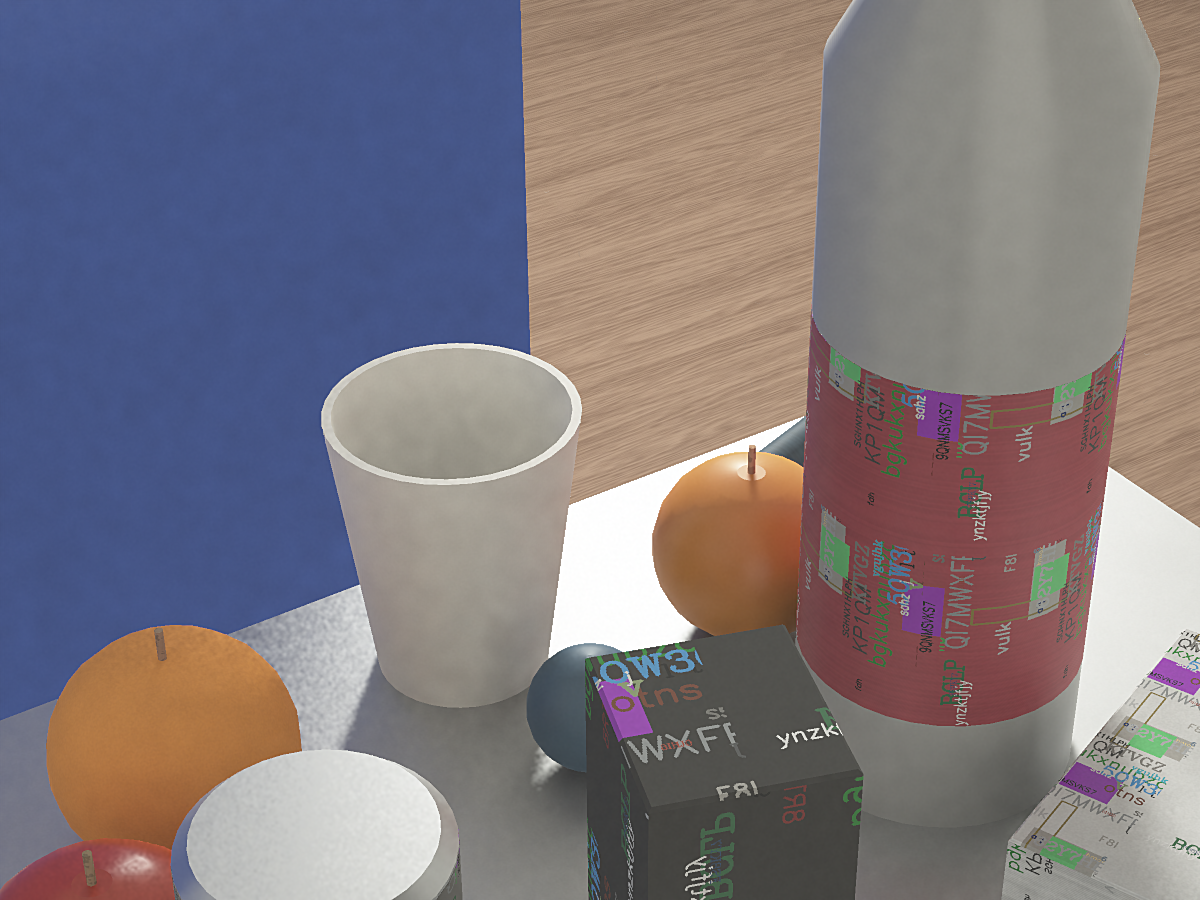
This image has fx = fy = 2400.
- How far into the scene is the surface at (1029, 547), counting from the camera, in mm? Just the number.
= 672
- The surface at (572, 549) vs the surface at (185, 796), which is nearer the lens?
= surface at (185, 796)
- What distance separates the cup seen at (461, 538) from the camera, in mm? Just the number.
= 726
